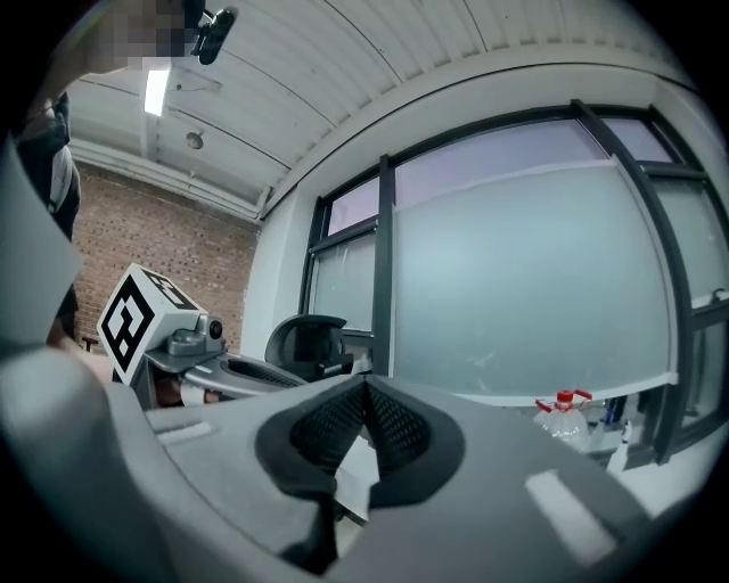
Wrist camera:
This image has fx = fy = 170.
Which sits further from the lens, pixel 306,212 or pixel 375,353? pixel 306,212
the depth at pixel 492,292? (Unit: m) 0.7
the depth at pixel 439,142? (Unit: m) 1.1
